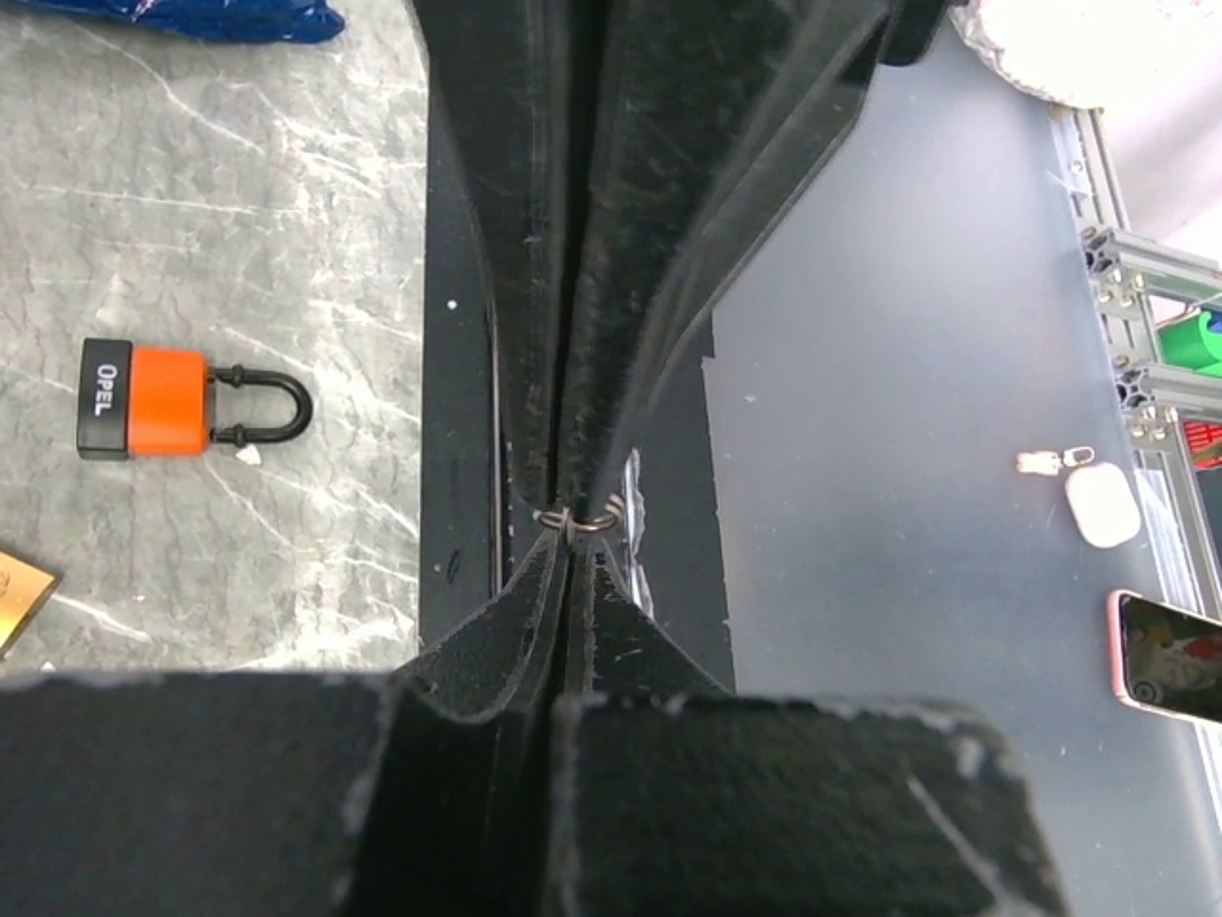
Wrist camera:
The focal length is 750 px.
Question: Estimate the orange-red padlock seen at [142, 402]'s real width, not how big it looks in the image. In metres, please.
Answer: 0.040 m

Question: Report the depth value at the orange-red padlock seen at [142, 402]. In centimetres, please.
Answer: 28.4 cm

